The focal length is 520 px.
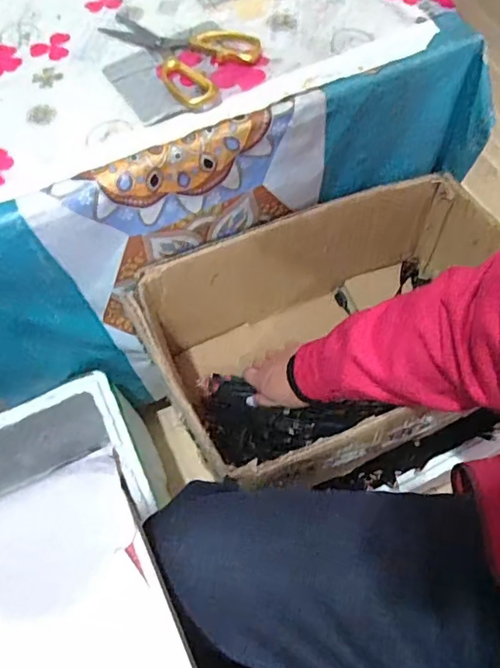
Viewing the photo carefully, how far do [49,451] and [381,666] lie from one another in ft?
2.14

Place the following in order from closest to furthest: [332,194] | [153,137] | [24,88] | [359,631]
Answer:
[359,631] → [153,137] → [24,88] → [332,194]

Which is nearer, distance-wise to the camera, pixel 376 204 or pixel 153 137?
pixel 153 137

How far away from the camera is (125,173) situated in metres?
0.54

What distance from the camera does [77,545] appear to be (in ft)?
1.25

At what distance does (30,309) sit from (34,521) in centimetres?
32.3

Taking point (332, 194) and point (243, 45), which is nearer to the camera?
point (243, 45)

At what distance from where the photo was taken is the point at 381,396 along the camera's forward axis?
0.52 m

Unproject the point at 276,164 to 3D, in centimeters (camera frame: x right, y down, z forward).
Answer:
(3.3, -18.5, 61.3)

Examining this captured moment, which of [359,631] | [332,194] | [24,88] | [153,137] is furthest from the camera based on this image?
[332,194]

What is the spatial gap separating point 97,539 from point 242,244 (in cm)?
40.7

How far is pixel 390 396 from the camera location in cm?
50.9

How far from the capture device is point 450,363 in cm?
43.3

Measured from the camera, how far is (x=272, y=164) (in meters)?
0.61

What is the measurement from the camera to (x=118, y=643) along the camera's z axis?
1.125ft

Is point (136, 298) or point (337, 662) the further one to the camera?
point (136, 298)

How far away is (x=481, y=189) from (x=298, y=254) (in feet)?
2.06

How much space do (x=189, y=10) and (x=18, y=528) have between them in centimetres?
56.8

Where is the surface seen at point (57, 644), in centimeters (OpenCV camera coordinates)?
(-13.1, 21.4, 34.9)

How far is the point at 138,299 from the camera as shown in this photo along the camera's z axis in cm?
61.4

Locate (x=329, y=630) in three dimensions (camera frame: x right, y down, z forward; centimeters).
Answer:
(6.1, 22.5, 37.0)

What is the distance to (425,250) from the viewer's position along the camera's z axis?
787 mm

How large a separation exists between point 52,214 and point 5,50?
9.27 inches
